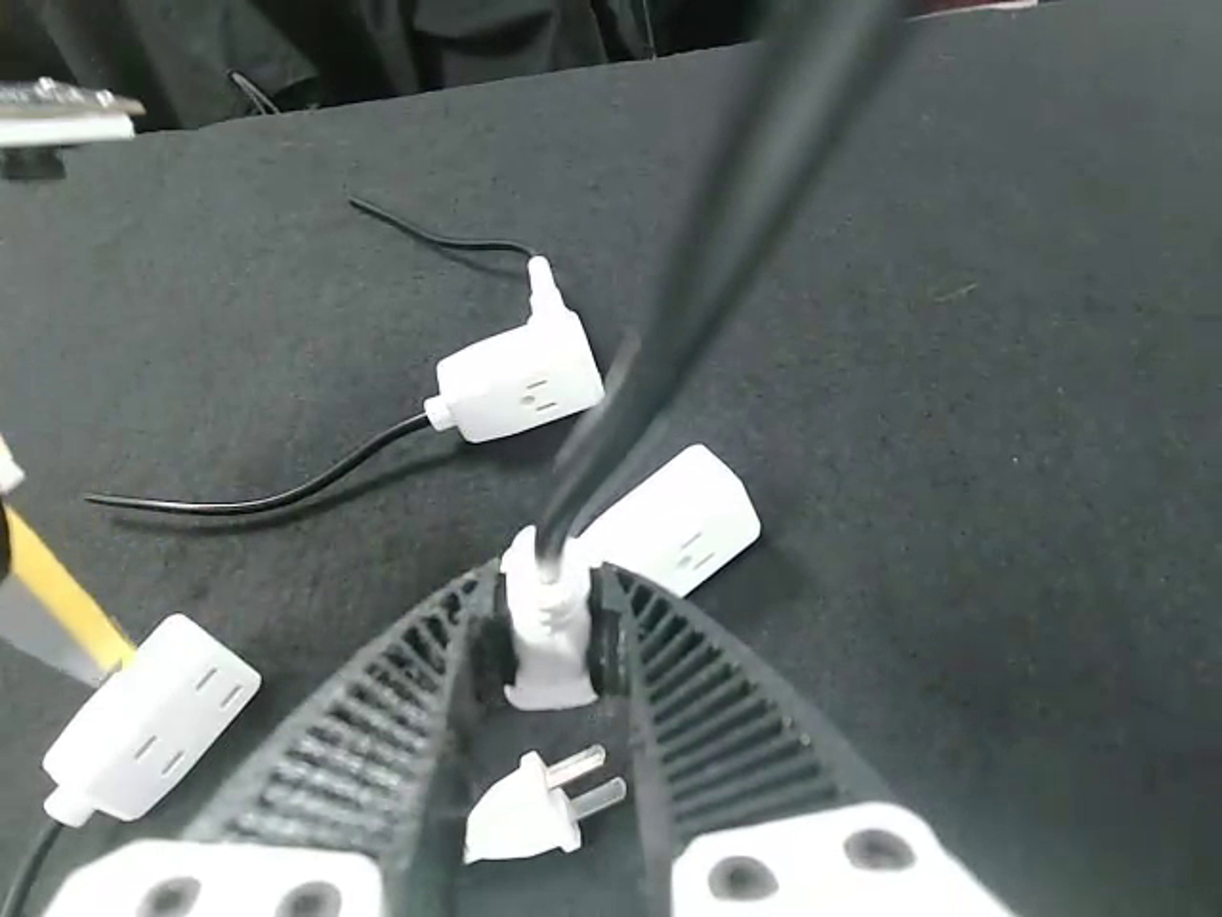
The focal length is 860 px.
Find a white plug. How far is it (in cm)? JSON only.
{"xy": [163, 707], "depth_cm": 22.1}
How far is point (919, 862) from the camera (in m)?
0.075
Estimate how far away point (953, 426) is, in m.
0.240
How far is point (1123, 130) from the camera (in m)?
0.285
